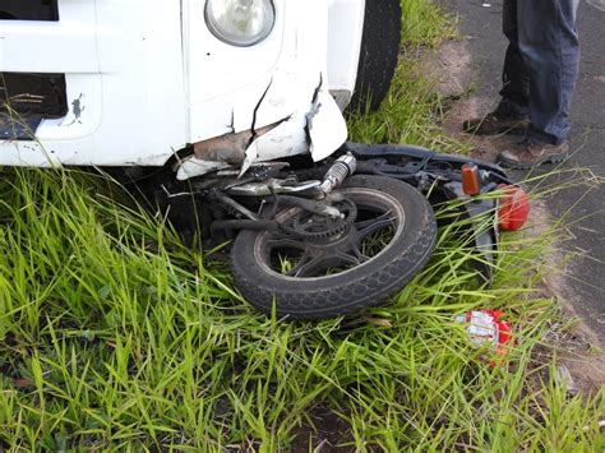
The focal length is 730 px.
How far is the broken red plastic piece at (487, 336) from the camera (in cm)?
205.7
